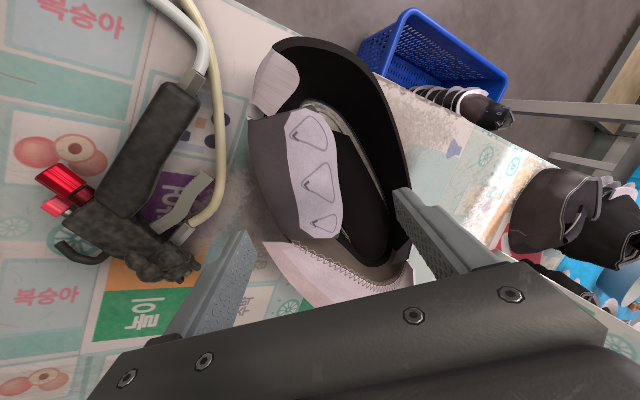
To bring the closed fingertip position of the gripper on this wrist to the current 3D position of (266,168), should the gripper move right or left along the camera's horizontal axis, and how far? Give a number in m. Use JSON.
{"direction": "left", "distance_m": 0.039}

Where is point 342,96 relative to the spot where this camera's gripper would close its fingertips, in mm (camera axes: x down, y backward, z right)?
(-100, -49, 18)

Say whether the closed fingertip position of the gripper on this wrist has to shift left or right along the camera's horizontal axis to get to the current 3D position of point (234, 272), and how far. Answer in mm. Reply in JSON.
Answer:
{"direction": "left", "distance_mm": 44}

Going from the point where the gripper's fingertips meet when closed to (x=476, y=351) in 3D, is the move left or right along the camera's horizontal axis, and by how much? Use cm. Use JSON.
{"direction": "right", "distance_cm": 2.8}

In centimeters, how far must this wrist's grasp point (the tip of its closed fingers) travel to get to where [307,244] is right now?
9.1

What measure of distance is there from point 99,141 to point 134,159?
0.042 m

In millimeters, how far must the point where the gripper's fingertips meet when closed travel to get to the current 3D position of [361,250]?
173

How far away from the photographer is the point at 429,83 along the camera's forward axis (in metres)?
1.125

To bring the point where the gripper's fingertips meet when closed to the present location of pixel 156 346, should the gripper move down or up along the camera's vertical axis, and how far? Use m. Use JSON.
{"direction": "down", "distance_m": 0.025}

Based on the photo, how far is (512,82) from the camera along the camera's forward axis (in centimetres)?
131.9

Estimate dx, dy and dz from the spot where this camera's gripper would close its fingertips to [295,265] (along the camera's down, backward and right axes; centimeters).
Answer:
(4.6, -7.4, -2.4)

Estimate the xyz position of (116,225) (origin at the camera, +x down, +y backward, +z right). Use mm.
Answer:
(21, -198, -165)

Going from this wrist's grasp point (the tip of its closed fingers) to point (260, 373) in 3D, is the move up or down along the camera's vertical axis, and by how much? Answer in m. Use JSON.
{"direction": "down", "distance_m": 0.022}

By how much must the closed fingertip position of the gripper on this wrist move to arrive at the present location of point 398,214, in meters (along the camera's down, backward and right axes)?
(-0.007, 0.013, 0.044)

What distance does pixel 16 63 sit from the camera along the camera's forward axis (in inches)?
6.39

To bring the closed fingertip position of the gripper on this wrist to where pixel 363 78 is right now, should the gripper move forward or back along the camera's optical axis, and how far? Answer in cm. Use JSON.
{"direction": "forward", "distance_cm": 2.1}

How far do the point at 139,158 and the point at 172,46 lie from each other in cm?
9.0

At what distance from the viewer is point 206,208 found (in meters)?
0.229

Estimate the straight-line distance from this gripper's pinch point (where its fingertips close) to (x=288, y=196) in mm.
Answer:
51

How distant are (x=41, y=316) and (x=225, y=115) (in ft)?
0.839
